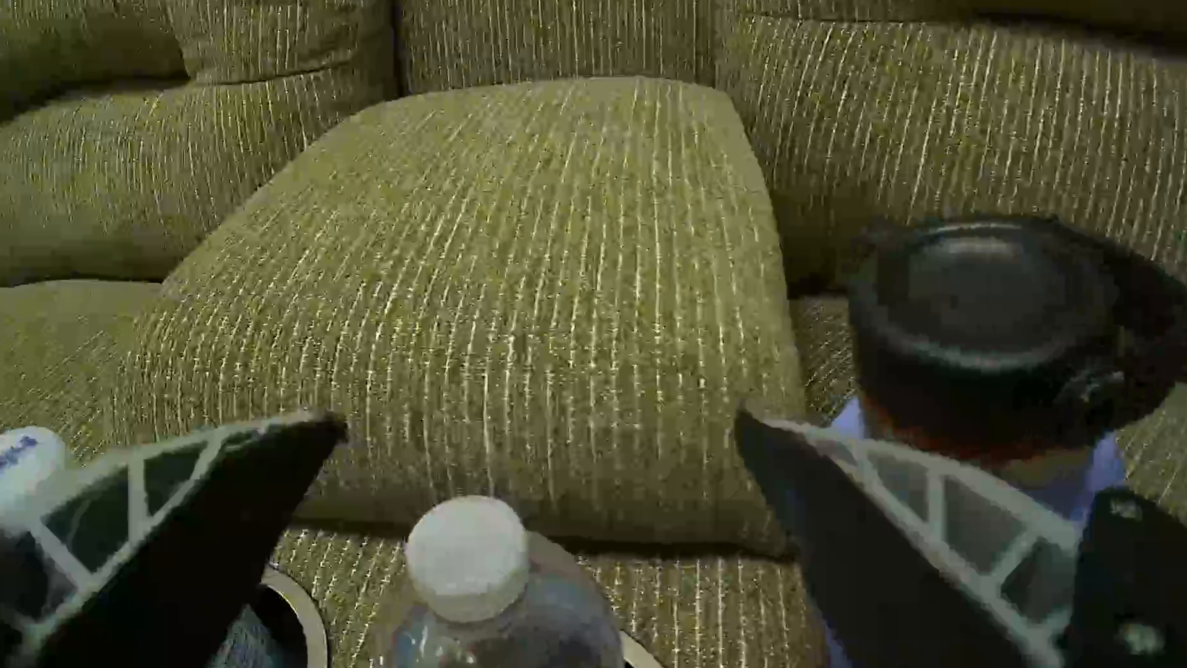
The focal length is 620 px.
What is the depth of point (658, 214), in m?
0.281
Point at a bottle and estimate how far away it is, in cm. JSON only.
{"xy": [501, 655], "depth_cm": 12.7}
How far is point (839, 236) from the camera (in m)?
0.447
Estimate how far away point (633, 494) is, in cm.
21.8
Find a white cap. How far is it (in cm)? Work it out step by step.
Location: (467, 544)
Edge pixels: (461, 497), (473, 621)
Apparent size = sqrt((473 - 461)**2 + (621 - 497)**2) = 125 px
Actual size ~ 2.6 cm
Distance = focal length * actual size / apparent size = 620 * 2.6 / 125 = 12.9 cm
